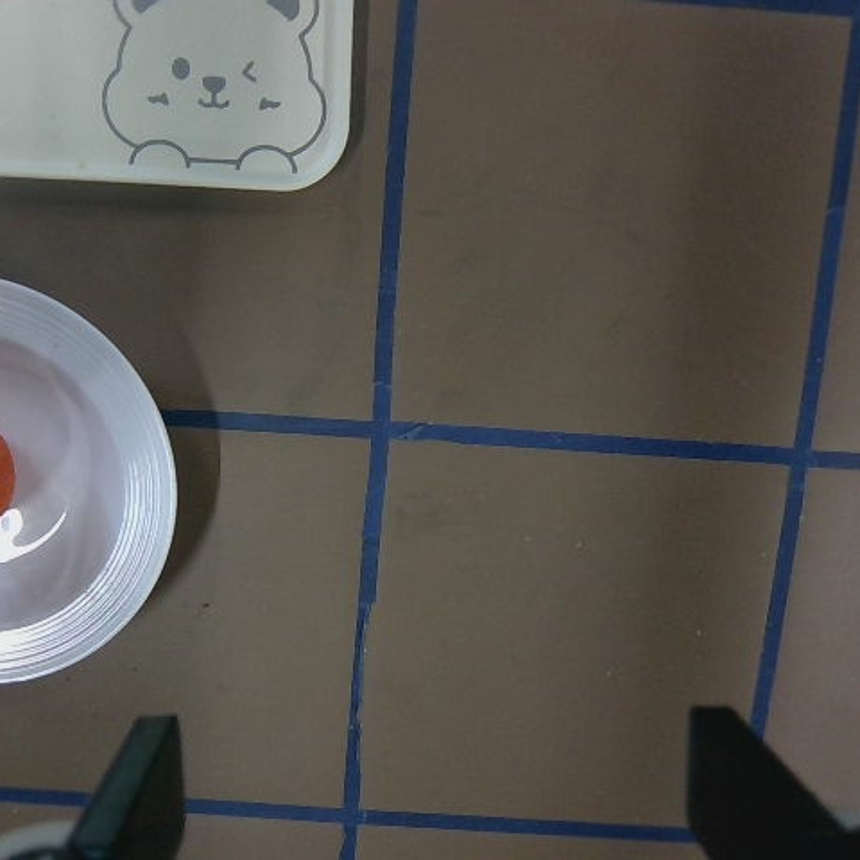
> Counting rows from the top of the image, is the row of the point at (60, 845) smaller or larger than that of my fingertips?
larger
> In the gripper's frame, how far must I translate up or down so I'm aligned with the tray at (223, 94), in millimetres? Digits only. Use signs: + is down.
-208
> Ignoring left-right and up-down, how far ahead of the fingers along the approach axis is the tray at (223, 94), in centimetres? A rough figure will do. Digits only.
29
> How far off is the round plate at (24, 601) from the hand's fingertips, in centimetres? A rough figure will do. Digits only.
37
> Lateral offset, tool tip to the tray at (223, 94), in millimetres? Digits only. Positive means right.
-89
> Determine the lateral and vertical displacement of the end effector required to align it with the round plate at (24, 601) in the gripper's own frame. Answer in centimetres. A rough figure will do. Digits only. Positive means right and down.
-21, 7
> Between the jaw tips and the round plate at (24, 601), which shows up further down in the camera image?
the jaw tips
